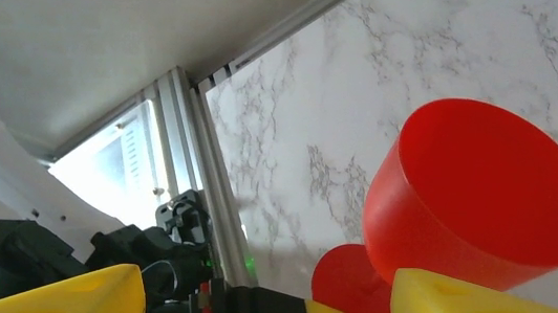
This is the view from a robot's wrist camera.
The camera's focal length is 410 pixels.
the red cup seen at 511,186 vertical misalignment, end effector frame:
2 cm down.
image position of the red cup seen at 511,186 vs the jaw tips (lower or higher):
Higher.
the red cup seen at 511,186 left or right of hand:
Right.
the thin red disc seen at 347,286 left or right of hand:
Right.
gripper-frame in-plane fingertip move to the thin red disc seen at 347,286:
6 cm to the right and 15 cm down.
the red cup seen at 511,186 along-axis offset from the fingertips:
7 cm.
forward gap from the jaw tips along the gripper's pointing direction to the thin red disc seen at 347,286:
15 cm.
